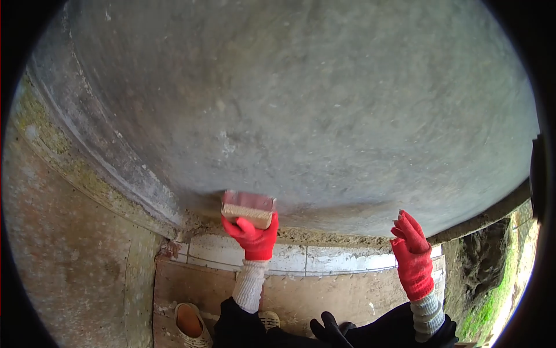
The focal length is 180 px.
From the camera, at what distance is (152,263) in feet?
1.415

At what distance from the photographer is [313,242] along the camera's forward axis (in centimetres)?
55.3

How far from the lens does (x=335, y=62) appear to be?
0.098m

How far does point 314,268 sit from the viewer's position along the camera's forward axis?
0.533 meters

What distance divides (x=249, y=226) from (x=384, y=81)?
310 millimetres

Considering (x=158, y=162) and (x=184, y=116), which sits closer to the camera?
(x=184, y=116)

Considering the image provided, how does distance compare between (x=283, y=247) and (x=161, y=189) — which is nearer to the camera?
(x=161, y=189)

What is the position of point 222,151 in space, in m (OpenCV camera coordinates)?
(-0.062, -0.034, 0.209)

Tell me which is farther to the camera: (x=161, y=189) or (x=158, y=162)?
(x=161, y=189)

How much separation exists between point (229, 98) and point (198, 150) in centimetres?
9.8

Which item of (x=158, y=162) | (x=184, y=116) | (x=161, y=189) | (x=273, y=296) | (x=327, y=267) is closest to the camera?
(x=184, y=116)

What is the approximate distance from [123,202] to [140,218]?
0.242ft

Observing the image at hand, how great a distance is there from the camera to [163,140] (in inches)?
7.88

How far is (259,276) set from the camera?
0.361 metres

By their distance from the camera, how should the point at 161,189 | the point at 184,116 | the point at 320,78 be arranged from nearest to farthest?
the point at 320,78
the point at 184,116
the point at 161,189

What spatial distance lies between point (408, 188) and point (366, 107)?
18.4 centimetres

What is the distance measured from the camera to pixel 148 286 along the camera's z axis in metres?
0.387

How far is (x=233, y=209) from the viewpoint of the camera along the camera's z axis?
29.9 cm

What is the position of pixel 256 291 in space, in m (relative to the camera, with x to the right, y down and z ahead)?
(-0.038, 0.252, 0.342)

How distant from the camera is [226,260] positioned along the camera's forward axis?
0.518 meters

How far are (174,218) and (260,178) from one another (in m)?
0.320

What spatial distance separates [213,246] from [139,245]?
245 mm

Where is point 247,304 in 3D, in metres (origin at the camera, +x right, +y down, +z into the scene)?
(-0.055, 0.267, 0.307)
